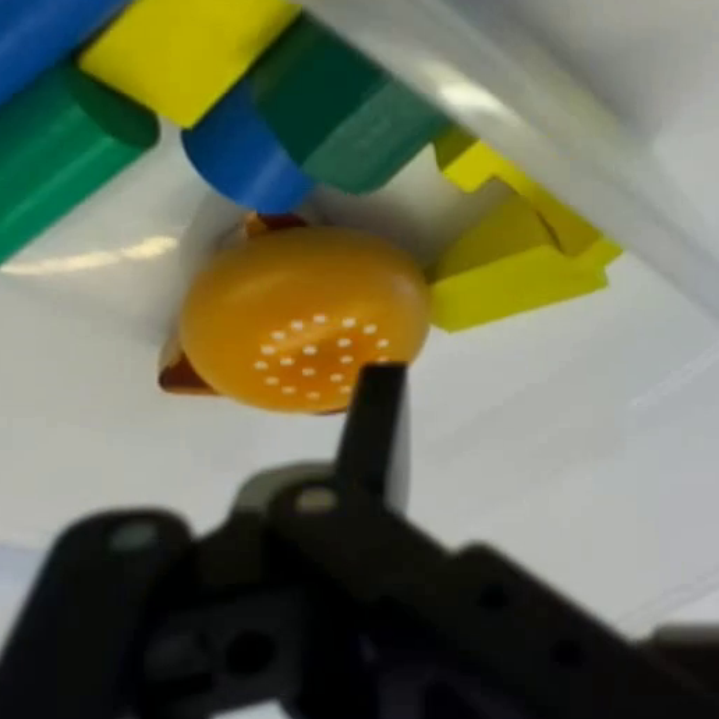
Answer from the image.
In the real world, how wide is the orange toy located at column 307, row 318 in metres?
0.066
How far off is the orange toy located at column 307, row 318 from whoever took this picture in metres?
0.260
